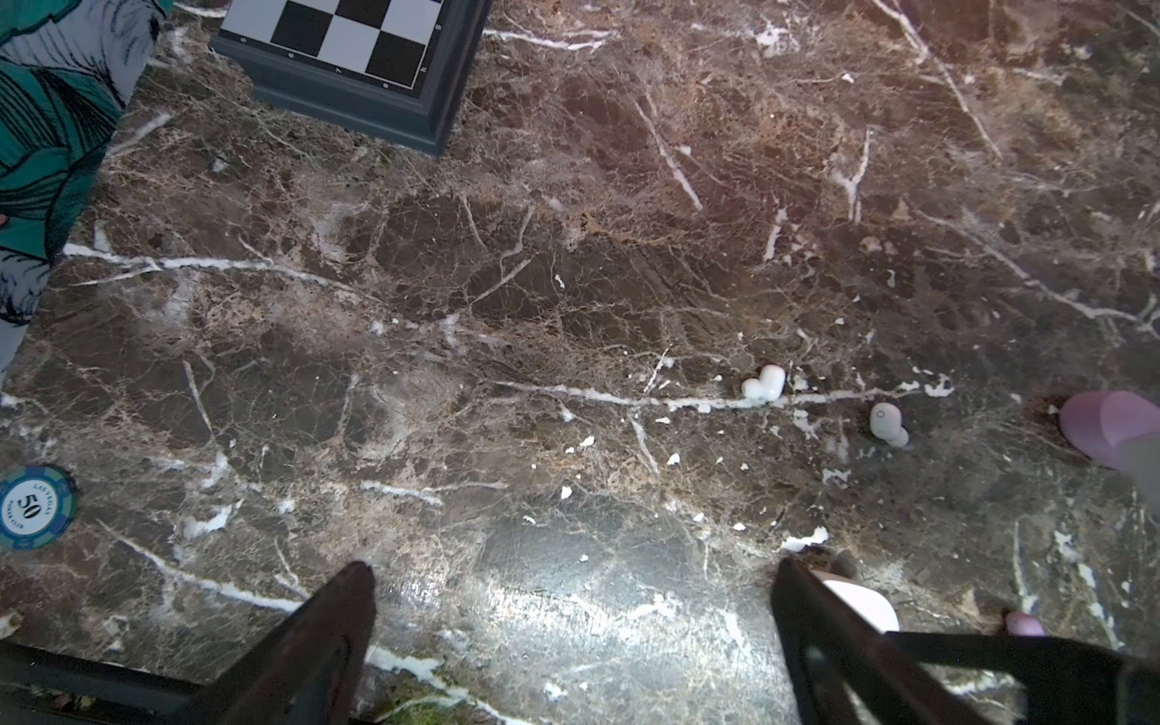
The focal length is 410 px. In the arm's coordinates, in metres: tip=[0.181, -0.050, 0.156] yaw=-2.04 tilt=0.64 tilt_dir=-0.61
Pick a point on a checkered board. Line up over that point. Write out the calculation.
Checkered board: pixel (364, 38)
Where the gripper would land: (538, 485)
Offset right in the picture ≈ -0.103 m
Offset up in the picture ≈ 0.240 m
Picture right, in the arm's axes = (cos(yaw), sin(yaw)) = (cos(-2.04), sin(-2.04)) = (-0.452, -0.892)
Picture up, in the arm's axes = (-sin(yaw), cos(yaw)) = (0.892, -0.452)
Move = offset right * picture right + offset up * picture up = -0.103 * (-0.452, -0.892) + 0.240 * (0.892, -0.452) = (0.261, -0.017) m
New position = tip + move = (0.181, -0.050) + (0.261, -0.017) = (0.442, -0.067) m
Length of the move = sqrt(0.261^2 + (-0.017)^2) = 0.262 m
Lined up to begin with (within 0.02 m)? 0.262 >= 0.02, so no
